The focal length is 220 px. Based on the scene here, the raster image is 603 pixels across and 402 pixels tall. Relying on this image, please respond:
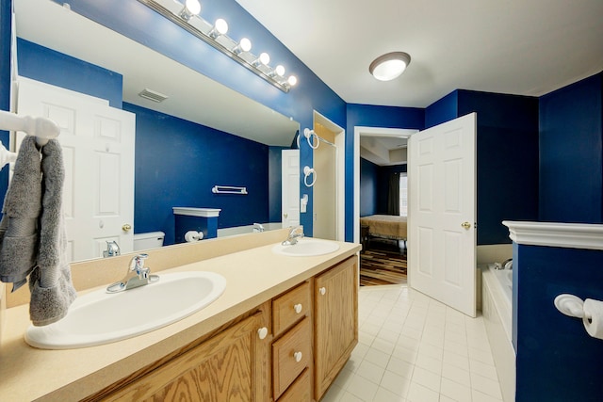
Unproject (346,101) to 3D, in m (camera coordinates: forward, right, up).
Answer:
(2.62, 0.54, 1.20)

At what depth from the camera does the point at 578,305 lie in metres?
0.88

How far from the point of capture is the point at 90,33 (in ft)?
2.64

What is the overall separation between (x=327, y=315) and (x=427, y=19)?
198cm

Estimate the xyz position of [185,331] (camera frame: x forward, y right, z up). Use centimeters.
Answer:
(52, -28, -32)

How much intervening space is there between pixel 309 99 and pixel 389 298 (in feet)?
7.46

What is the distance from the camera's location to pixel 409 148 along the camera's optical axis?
2.75 meters

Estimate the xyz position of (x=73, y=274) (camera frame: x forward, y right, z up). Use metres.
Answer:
(0.74, -0.78, -0.25)

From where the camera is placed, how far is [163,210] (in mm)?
988

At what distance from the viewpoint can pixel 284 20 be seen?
1.48m

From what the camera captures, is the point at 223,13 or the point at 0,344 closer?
the point at 0,344

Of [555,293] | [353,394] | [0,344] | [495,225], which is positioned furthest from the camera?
[495,225]

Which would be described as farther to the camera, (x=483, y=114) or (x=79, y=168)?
(x=483, y=114)

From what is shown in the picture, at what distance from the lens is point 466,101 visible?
7.82 feet

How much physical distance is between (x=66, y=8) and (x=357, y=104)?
2.49 metres

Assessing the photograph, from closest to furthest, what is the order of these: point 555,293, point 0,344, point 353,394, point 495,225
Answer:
point 0,344 < point 555,293 < point 353,394 < point 495,225

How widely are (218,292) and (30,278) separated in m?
0.41

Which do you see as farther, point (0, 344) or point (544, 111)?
point (544, 111)

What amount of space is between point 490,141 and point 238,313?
10.1 ft

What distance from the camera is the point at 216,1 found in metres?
1.23

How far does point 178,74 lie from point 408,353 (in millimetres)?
2262

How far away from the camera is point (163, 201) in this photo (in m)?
0.99

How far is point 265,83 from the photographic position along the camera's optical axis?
1.53 m
